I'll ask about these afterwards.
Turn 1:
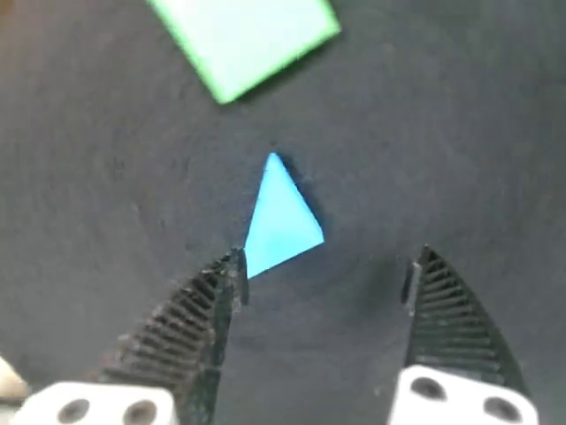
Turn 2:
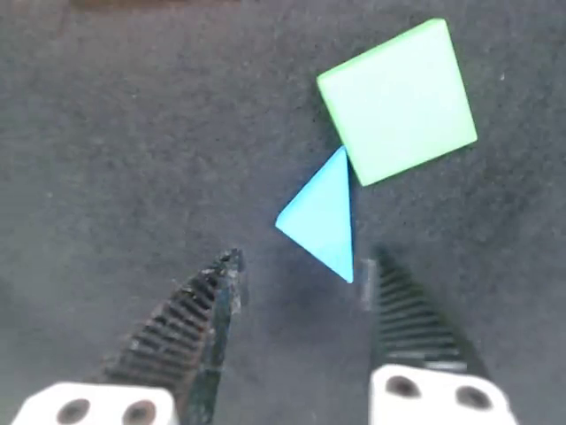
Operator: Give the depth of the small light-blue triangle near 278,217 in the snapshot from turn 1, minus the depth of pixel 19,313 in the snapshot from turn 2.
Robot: -0.029 m.
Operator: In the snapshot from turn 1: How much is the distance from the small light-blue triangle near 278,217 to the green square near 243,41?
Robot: ~0.054 m.
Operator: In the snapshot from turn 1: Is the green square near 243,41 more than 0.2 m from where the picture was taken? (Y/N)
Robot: N.
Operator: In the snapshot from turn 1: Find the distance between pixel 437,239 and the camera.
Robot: ~0.143 m.
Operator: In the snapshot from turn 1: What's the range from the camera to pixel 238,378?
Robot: ~0.170 m.
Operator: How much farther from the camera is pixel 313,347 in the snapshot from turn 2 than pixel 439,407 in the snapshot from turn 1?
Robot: 0.097 m.
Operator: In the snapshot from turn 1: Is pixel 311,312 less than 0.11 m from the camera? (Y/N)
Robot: N.
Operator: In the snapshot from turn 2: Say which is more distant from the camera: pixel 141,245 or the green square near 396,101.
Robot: Pixel 141,245.
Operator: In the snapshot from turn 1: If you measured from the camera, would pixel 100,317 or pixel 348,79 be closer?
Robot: Pixel 348,79.
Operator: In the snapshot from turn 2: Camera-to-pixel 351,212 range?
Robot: ~0.138 m.
